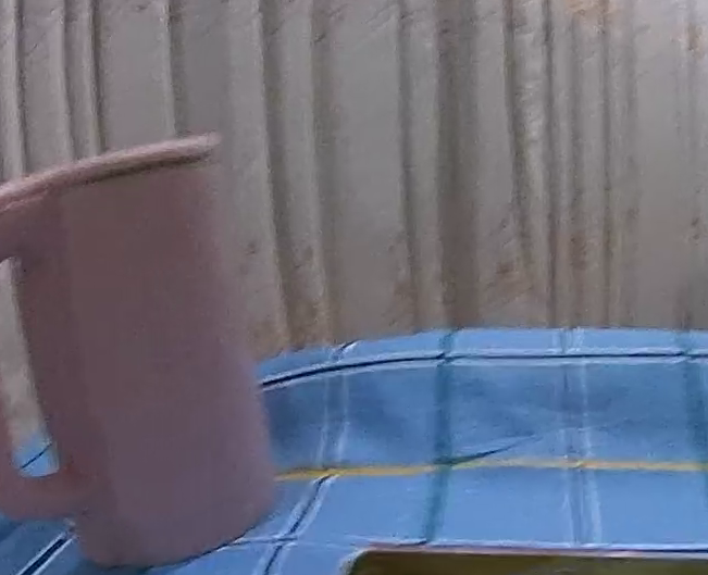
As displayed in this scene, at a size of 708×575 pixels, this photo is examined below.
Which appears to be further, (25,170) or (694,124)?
(694,124)

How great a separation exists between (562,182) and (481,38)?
48.4 centimetres

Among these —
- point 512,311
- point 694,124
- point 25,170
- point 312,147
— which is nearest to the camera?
point 25,170

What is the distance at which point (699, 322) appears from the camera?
2.274 metres

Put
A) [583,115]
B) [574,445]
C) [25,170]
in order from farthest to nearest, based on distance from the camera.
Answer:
1. [583,115]
2. [25,170]
3. [574,445]

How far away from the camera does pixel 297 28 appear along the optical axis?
1126 mm

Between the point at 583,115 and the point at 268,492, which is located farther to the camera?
the point at 583,115

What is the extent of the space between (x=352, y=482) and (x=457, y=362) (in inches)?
4.03

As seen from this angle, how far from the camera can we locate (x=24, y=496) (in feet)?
0.959

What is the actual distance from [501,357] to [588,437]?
78 millimetres

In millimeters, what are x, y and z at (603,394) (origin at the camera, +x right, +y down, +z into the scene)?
(151, 62, 383)

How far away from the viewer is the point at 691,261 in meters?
2.176

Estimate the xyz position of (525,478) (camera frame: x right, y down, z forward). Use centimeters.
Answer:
(9.6, 10.7, 35.4)

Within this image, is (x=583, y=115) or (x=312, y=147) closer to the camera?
(x=312, y=147)

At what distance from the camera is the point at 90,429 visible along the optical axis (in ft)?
1.053

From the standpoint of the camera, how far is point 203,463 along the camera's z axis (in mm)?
342

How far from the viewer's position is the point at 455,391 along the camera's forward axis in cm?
41.3

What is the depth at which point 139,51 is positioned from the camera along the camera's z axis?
92.5 centimetres

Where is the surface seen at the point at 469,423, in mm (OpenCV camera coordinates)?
(70, 83, 399)

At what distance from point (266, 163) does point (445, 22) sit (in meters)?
0.551

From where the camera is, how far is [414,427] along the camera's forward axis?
0.409 meters

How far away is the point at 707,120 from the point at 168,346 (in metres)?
2.361

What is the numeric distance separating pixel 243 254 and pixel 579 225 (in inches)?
39.86
